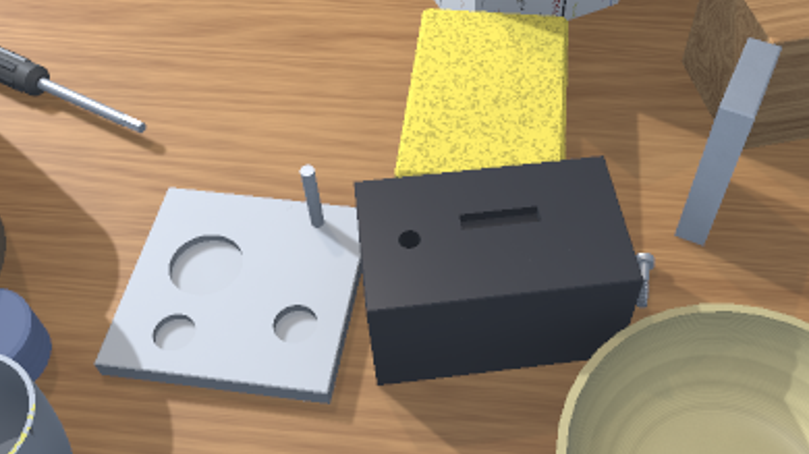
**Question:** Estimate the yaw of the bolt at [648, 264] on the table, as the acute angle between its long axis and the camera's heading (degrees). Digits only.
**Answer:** 15

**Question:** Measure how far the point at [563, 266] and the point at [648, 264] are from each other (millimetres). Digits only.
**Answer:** 67

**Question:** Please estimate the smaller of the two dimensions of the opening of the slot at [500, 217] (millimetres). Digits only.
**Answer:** 6

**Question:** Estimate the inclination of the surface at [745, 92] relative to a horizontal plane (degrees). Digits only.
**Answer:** 0

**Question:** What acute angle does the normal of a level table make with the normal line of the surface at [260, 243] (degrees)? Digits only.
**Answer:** 0

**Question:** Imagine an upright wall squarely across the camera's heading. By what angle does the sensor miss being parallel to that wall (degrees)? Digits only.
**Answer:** 52

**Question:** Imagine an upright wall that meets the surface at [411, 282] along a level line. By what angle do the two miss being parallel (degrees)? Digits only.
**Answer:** 90

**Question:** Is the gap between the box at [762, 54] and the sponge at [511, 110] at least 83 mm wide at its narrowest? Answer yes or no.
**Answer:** no

